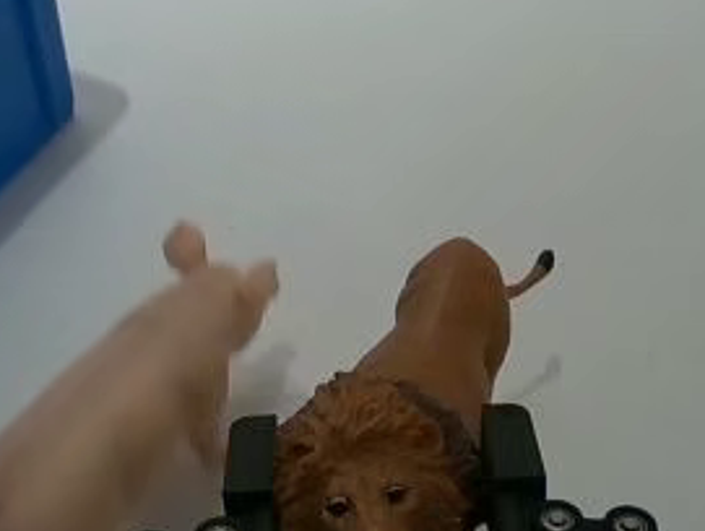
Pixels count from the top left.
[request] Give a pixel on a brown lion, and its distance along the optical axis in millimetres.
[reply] (x=440, y=318), 183 mm
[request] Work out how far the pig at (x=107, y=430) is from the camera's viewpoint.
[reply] I'd estimate 203 mm.
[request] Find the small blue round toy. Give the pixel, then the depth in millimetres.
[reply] This photo doesn't show any small blue round toy.
